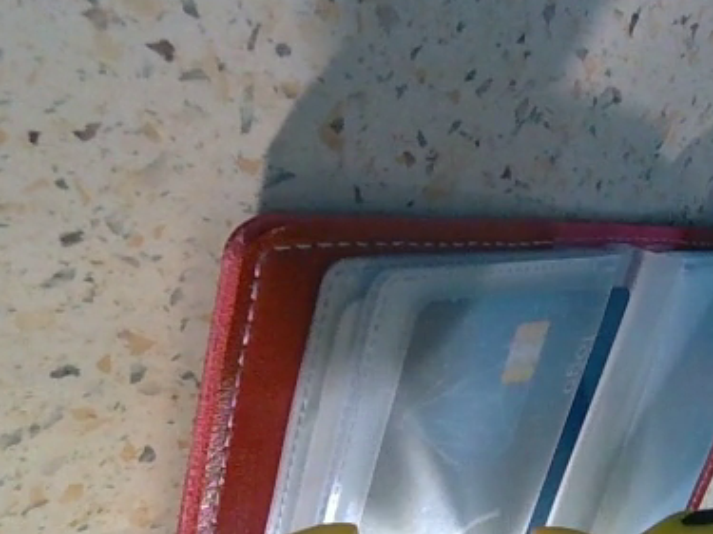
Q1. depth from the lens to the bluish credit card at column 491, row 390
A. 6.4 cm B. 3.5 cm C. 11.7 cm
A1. C

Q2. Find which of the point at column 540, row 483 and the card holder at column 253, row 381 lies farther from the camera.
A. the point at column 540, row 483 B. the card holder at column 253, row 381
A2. A

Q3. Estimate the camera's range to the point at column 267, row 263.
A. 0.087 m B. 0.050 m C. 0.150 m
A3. A

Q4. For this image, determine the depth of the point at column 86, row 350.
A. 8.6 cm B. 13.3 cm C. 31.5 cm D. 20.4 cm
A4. A

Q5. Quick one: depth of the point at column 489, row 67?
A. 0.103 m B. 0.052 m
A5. A

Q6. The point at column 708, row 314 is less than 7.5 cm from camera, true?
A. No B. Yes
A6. A

